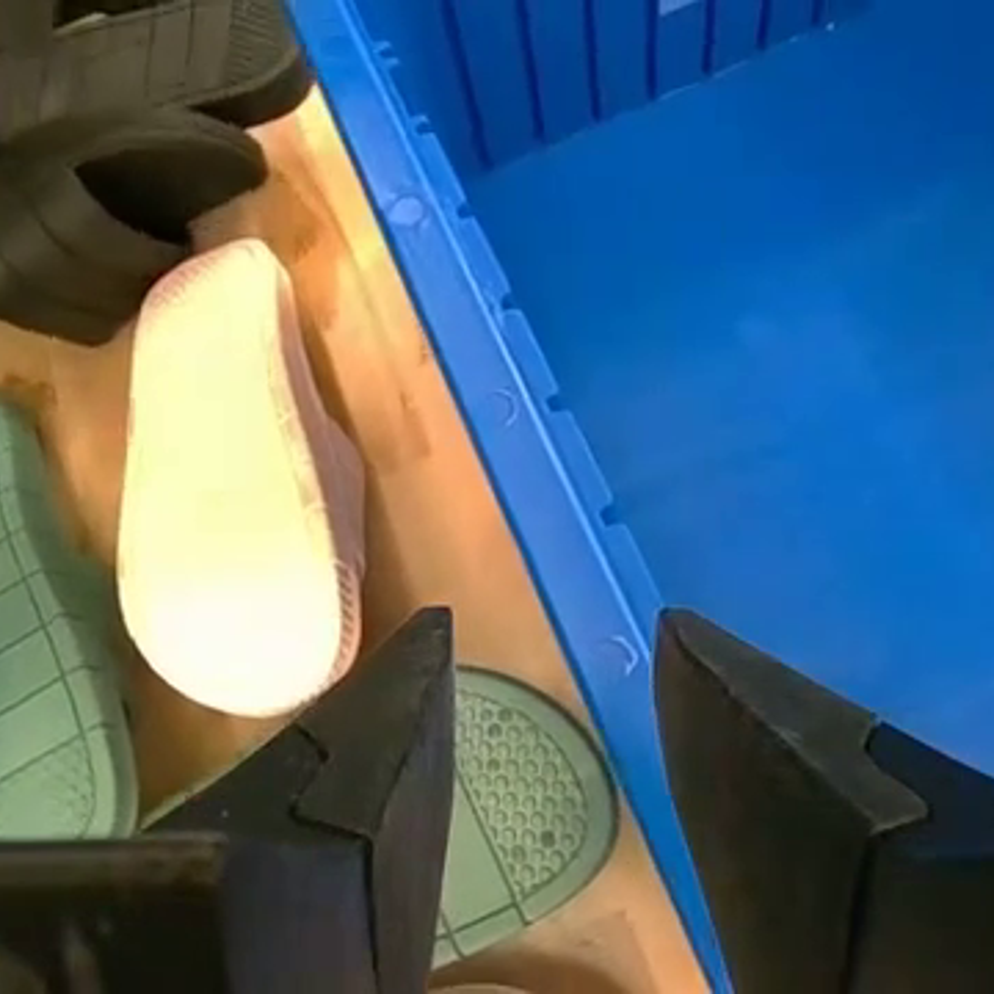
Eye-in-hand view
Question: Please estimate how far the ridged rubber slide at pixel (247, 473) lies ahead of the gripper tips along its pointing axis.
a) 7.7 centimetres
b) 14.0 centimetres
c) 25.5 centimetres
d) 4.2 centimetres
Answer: c

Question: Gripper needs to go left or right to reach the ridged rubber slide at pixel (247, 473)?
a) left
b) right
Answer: a

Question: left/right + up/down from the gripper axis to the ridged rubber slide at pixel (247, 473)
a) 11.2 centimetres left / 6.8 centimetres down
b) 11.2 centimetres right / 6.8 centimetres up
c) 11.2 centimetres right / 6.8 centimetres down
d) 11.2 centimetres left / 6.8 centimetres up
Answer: a

